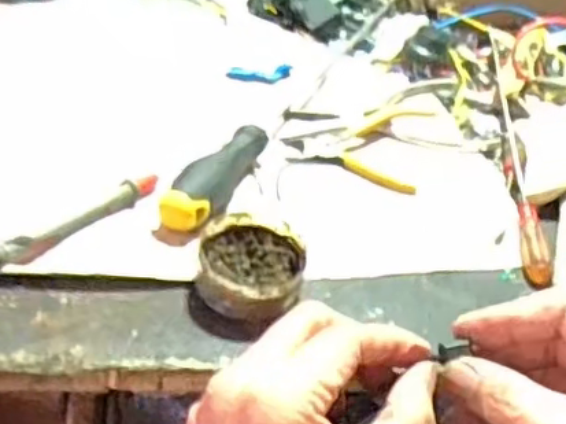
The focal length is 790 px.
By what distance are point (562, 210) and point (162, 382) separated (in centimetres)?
26.6

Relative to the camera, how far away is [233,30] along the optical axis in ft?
2.026

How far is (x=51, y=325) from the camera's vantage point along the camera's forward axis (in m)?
0.374

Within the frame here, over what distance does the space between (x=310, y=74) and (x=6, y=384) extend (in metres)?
0.332

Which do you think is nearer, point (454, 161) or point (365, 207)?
point (365, 207)

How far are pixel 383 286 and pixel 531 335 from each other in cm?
11.4

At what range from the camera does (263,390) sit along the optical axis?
0.289 meters

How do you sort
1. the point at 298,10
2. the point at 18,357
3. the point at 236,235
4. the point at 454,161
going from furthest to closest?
the point at 298,10, the point at 454,161, the point at 236,235, the point at 18,357

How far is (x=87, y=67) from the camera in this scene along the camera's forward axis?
22.34 inches

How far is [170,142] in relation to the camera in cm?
52.1

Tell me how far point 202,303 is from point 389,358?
10.8 cm

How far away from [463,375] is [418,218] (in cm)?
16.0

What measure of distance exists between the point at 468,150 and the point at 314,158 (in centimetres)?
11.3

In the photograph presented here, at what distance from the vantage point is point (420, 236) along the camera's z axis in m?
0.461

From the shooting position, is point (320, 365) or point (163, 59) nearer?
point (320, 365)

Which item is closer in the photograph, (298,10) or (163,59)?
(163,59)

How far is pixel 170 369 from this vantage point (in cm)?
36.4

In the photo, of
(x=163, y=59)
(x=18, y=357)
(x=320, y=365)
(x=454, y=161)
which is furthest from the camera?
(x=163, y=59)

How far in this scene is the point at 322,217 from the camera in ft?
1.500

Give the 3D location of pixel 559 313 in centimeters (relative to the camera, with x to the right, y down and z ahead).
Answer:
(11.1, 4.1, 31.5)

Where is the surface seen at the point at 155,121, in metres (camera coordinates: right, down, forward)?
(-0.086, -0.061, 0.534)

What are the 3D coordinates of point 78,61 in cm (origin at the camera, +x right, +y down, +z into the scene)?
(-14.7, -10.9, 57.4)

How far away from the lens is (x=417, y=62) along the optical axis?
0.607m
